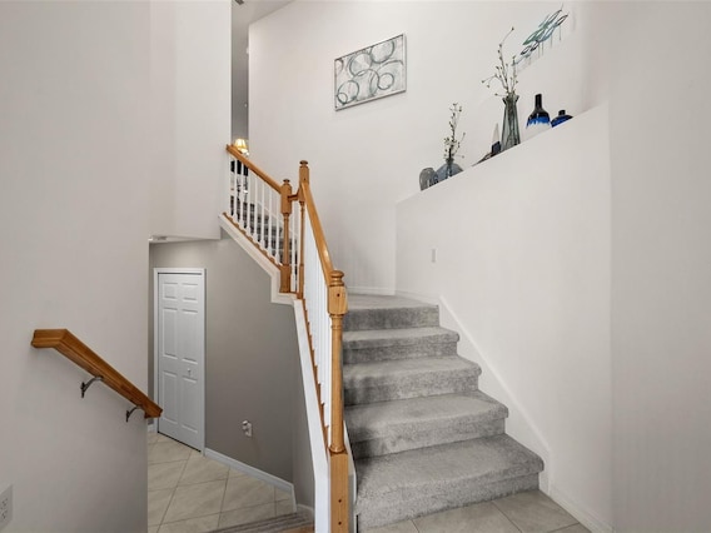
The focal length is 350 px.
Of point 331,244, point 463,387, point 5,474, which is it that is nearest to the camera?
point 5,474

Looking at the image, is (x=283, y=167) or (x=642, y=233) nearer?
(x=642, y=233)

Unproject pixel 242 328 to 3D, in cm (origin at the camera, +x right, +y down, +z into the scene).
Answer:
(-117, 64, 368)

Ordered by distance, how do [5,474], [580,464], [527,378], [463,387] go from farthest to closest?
1. [463,387]
2. [527,378]
3. [580,464]
4. [5,474]

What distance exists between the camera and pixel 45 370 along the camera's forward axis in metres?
1.39

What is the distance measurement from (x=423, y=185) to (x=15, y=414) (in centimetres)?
301

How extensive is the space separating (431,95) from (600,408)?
3.18 m

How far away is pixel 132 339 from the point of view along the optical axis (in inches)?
79.2

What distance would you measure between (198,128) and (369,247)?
215 cm

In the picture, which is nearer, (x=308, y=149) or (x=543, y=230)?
(x=543, y=230)

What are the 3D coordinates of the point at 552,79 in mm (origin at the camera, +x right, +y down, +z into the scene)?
(1239, -1175, 2216)

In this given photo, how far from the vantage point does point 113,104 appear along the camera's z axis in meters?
1.80

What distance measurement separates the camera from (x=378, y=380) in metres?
2.14

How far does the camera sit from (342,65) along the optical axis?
430 cm

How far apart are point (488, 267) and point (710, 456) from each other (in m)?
1.33

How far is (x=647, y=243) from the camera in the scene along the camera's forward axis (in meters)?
1.29

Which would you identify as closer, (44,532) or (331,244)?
(44,532)

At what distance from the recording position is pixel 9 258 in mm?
1219

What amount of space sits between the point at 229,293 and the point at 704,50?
372 centimetres

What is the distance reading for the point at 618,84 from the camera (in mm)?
1440

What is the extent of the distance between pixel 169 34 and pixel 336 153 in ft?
6.56

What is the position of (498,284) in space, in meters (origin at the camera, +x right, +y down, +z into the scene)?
(0.88, 0.11, 2.17)

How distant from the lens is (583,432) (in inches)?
62.9
